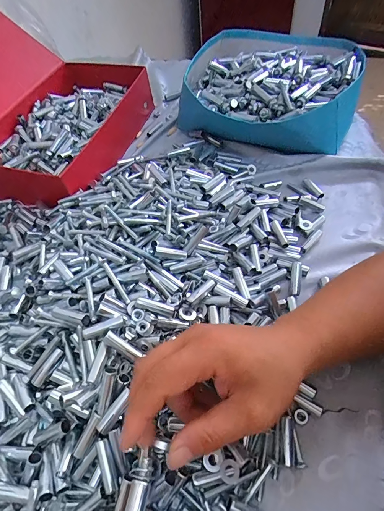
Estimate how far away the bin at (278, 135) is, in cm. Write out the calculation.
Endpoints: (180, 94), (360, 94)
Physical size ≈ 30.8 cm
Apparent size = 360 - 180 = 180 px
Focal length ≈ 310 px
Depth = focal length × physical size / apparent size = 310 × 30.8 / 180 = 53.0 cm
